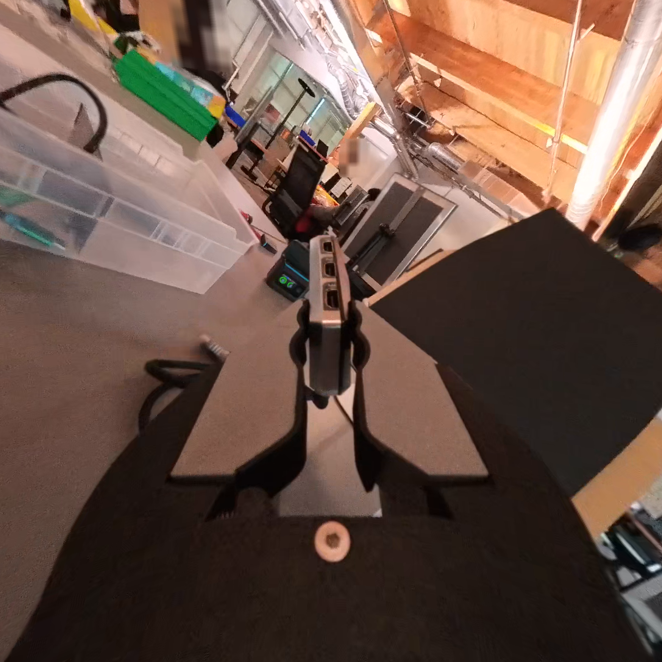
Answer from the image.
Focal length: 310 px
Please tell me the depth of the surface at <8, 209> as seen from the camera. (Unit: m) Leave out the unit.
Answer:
0.231
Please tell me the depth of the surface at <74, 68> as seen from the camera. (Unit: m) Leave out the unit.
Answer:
0.693
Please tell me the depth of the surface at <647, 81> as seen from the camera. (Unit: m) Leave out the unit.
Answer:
1.919
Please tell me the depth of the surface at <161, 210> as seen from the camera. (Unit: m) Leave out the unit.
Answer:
0.280
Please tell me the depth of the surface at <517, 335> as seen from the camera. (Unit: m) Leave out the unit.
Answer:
0.380
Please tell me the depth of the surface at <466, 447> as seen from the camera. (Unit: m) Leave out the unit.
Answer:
0.070
